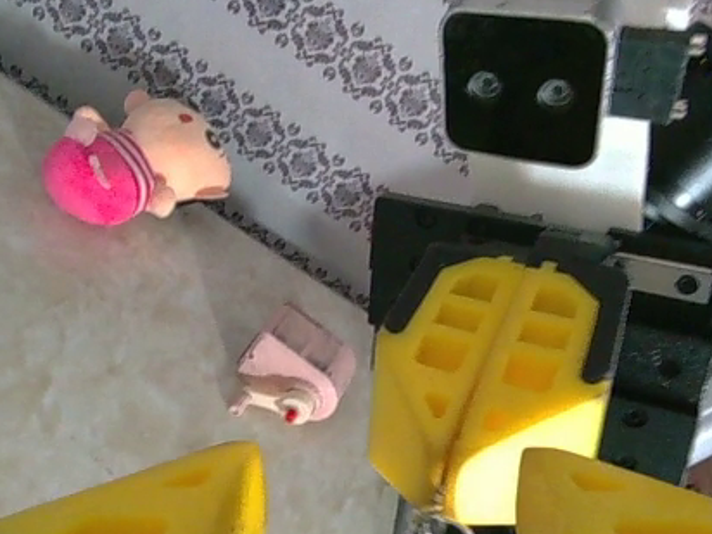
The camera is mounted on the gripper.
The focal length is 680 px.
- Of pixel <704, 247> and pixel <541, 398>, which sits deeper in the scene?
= pixel <704, 247>
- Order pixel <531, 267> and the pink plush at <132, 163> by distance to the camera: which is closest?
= pixel <531, 267>
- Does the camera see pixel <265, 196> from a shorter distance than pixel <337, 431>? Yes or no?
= No
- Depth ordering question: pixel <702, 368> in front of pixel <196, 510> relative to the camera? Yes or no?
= No
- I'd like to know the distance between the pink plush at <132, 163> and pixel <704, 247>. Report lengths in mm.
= 516
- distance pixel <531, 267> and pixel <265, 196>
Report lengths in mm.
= 646
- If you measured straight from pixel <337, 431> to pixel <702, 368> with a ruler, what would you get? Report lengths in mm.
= 449
